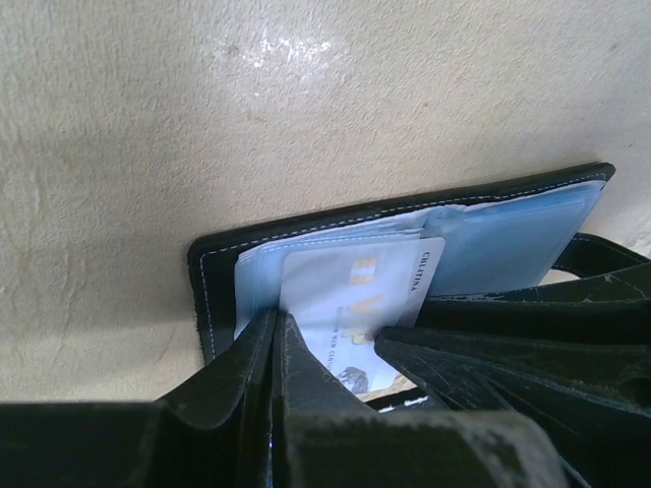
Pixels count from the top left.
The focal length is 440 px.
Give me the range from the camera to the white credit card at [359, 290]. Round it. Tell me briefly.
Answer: 15 centimeters.
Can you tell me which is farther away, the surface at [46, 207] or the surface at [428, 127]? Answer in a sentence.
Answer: It's the surface at [428, 127].
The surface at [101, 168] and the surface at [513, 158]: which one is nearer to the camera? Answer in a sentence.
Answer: I'd say the surface at [101, 168].
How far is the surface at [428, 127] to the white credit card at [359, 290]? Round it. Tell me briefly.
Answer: About 6 centimeters apart.
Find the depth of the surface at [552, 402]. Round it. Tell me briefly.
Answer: Approximately 13 centimeters.
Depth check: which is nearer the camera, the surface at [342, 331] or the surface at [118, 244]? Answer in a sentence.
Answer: Pretty sure it's the surface at [118, 244].
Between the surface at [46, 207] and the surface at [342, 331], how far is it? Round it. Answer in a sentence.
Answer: They're about 11 centimeters apart.
